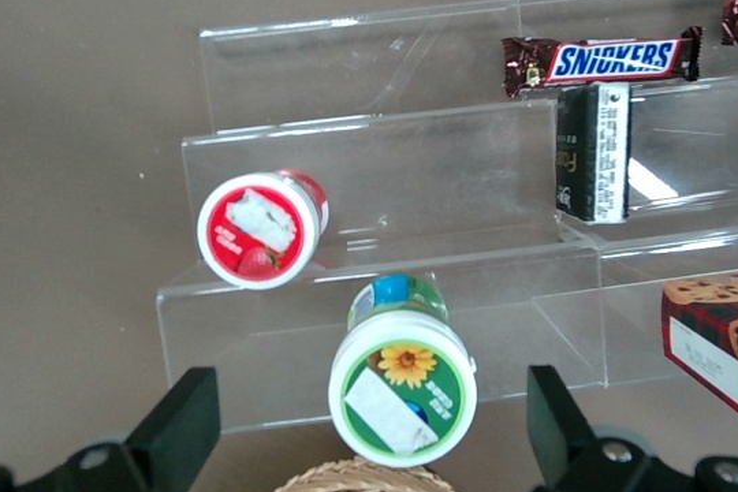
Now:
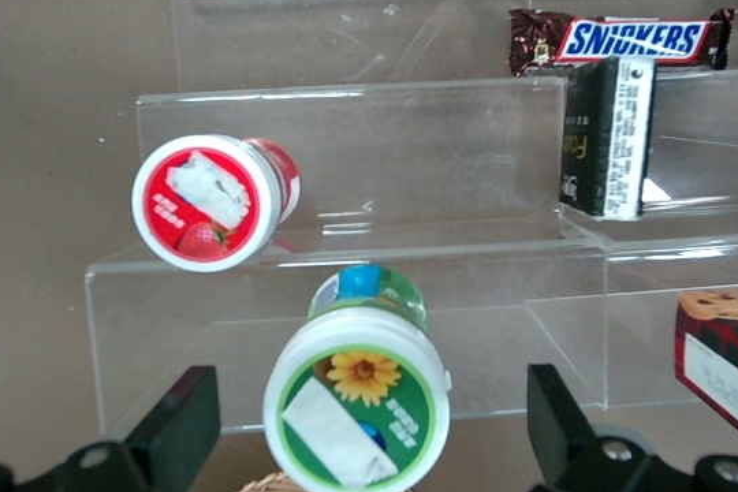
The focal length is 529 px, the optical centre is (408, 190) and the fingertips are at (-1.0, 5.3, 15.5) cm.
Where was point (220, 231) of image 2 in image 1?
[272, 254]
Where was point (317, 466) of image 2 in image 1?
[374, 439]
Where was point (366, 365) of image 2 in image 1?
[409, 355]
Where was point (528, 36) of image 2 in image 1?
[520, 61]
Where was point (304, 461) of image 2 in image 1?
[363, 435]
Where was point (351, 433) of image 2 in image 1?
[400, 410]
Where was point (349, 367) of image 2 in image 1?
[395, 358]
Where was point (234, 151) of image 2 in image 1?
[280, 186]
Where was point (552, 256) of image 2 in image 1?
[552, 257]
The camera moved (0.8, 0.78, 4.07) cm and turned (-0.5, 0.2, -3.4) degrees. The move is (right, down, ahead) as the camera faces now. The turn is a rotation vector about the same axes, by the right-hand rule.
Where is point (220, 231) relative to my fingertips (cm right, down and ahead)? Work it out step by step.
Match in image 1: (272, 254)
Lens distortion: small
Without the rotation = (272, 254) rotated by (0.5, -0.2, 3.4) degrees = (267, 241)
Parallax in x = 267 - 220 = 47 px
Pixels from centre = 267 - 408 = -141 px
Depth = (focal length * move right - pixels from centre * move ahead) / parallax = (529 * 0.8 - (-141) * 4.07) / 47 = (423.2 - (-573.87)) / 47 = 997.07 / 47 = 21.2 cm
Right of the camera = (x - centre x) * depth / focal length = (220 - 408) * 21.2 / 529 = -7.5 cm
Down from the camera = (y - centre y) * depth / focal length = (231 - 190) * 21.2 / 529 = 1.6 cm
Offset = (right, down, depth) - fingertips = (-7.5, 1.6, 21.2) - (-1.0, 5.3, 15.5) = (-6.5, -3.7, 5.7) cm
Would the fingertips close on that exact spot? no
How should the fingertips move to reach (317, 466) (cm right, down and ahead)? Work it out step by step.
Match in image 1: (374, 439)
Lens distortion: small
Without the rotation = (374, 439) rotated by (0.5, -0.2, 3.4) degrees = (358, 431)
Parallax in x = 358 - 317 = 41 px
Pixels from centre = 358 - 408 = -50 px
Depth = (focal length * move right - pixels from centre * move ahead) / parallax = (529 * 0.8 - (-50) * 4.07) / 41 = (423.2 - (-203.5)) / 41 = 626.7 / 41 = 15.3 cm
Right of the camera = (x - centre x) * depth / focal length = (317 - 408) * 15.3 / 529 = -2.6 cm
Down from the camera = (y - centre y) * depth / focal length = (466 - 190) * 15.3 / 529 = 8.0 cm
Offset = (right, down, depth) - fingertips = (-2.6, 8.0, 15.3) - (-1.0, 5.3, 15.5) = (-1.6, 2.7, -0.2) cm
Would the fingertips close on that exact spot? no
